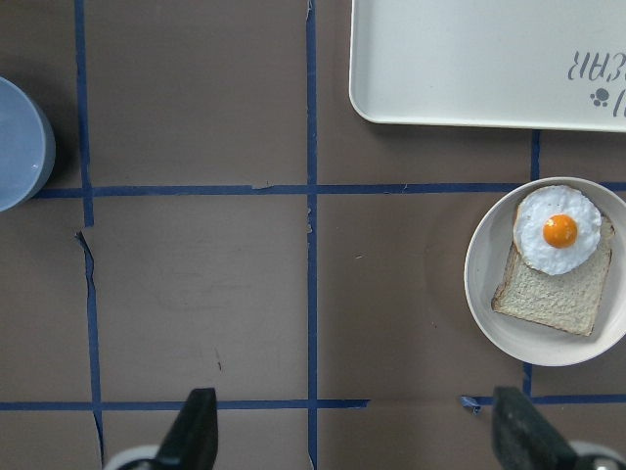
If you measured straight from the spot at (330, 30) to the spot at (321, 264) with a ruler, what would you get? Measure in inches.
9.7 in.
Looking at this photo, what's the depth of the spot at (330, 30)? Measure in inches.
18.6 in.
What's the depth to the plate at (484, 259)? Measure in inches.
19.1 in.
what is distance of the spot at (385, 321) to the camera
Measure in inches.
19.6 in.
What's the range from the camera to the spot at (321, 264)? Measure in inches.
19.4 in.
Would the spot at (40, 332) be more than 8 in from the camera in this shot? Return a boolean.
True
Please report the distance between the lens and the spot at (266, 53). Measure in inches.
18.6 in.
